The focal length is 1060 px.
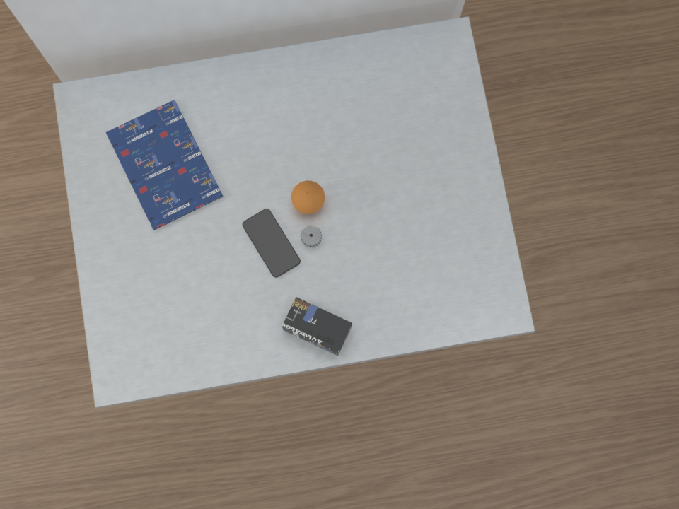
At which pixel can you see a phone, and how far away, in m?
[271, 242], 2.316 m

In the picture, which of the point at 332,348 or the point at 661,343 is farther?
the point at 661,343

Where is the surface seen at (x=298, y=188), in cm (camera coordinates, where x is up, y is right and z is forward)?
(14.2, -8.7, 228.5)

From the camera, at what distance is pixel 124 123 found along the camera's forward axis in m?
2.373

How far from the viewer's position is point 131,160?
2347 millimetres

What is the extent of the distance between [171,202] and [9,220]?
1.154 metres

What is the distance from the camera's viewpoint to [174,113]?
2368mm

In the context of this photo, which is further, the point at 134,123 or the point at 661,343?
the point at 661,343

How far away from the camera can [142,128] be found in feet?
7.745

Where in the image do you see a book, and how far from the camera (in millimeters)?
(164,165), 2345 millimeters

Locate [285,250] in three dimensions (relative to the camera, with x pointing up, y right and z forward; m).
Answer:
(0.008, -0.118, 2.313)

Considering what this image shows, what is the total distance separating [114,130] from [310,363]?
67.5 centimetres

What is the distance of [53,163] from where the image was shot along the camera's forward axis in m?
3.318

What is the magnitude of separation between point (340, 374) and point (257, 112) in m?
1.080

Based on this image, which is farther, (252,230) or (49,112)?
(49,112)

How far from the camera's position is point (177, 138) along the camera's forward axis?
2357 millimetres

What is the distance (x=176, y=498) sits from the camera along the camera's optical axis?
10.264 ft

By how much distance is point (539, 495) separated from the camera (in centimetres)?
313.8

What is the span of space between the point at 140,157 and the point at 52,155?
108.0 centimetres
